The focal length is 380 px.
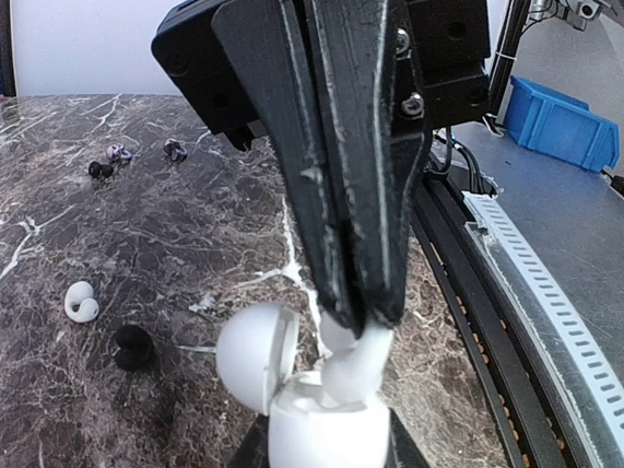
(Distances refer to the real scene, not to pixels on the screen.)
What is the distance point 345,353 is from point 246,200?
0.927ft

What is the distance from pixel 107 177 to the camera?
0.334 m

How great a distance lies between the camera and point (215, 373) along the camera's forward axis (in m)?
0.190

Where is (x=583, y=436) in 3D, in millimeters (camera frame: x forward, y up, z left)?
(166, -127, -167)

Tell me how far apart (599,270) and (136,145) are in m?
0.539

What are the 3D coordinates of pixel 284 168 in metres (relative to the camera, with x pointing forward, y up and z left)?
(0.066, 0.011, 0.005)

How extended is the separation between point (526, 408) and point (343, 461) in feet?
0.634

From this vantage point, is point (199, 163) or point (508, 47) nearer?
point (199, 163)

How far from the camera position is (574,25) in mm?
601

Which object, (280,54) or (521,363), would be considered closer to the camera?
(280,54)

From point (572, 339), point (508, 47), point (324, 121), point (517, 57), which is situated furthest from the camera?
point (517, 57)

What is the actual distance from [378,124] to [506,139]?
69.9 cm

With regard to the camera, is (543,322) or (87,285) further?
(543,322)

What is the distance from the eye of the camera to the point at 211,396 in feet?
0.583

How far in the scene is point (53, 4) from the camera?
0.507m

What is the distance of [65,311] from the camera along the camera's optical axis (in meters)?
0.201

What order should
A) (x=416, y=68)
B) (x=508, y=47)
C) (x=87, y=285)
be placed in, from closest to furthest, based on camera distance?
(x=416, y=68) < (x=87, y=285) < (x=508, y=47)

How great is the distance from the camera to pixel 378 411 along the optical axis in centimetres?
6.4

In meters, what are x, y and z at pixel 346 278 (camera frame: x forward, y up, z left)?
(0.061, -0.007, -0.006)

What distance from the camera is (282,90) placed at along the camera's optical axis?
69 mm

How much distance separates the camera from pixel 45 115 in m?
0.460

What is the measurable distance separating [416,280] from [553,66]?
0.922m
